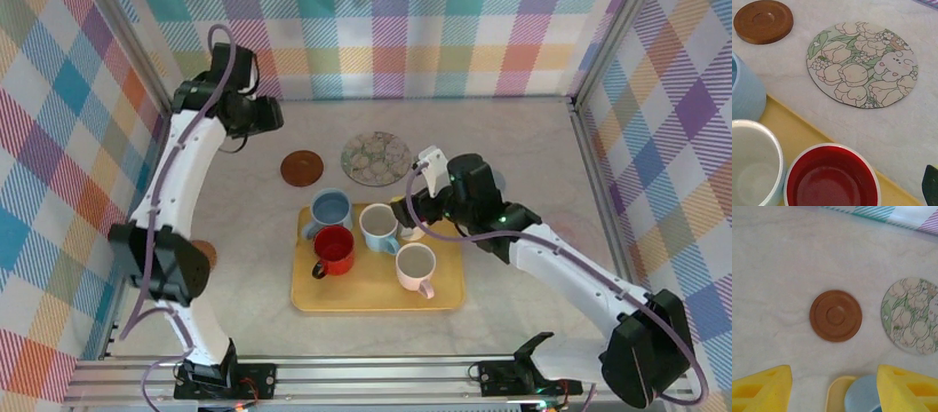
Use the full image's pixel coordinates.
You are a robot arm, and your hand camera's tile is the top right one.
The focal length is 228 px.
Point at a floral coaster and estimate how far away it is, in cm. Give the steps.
Position in the image: (863, 63)
Edge pixels: (808, 47), (915, 83)
Size in the image = sqrt((915 - 808)**2 + (83 - 47)**2) = 113 px
Actual size ~ 18.2 cm
Depth = focal length * actual size / size in the image = 228 * 18.2 / 113 = 36.7 cm
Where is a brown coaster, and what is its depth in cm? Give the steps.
Position in the image: (763, 21)
Edge pixels: (733, 21), (793, 21)
Size in the image = 793 - 733 = 60 px
Actual size ~ 11.2 cm
Depth = focal length * actual size / size in the image = 228 * 11.2 / 60 = 42.6 cm
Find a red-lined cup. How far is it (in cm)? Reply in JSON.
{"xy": [831, 187], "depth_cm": 26.6}
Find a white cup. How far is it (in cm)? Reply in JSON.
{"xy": [734, 168], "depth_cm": 26.2}
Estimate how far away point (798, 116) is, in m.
0.310
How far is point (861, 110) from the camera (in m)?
0.330
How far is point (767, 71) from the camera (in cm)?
36.9
